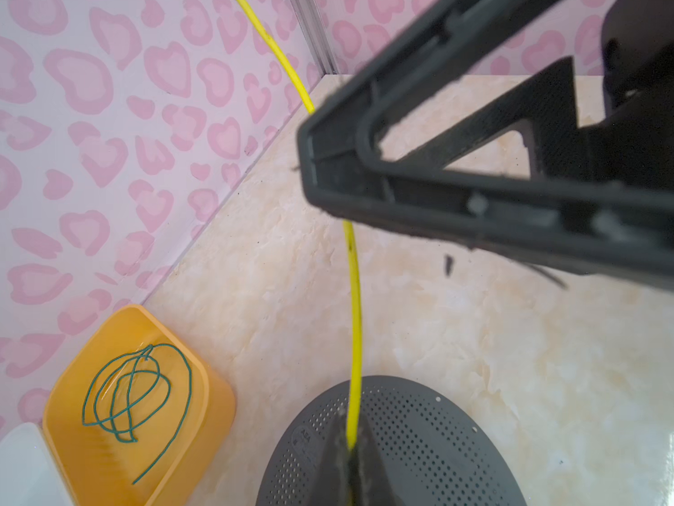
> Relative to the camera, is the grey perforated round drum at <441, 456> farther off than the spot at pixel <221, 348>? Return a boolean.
false
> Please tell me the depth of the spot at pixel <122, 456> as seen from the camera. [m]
0.385 meters
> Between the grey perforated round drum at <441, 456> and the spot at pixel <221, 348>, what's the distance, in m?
0.310 meters
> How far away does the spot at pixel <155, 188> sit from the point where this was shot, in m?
0.524 meters
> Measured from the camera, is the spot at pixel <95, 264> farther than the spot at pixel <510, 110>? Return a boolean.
true
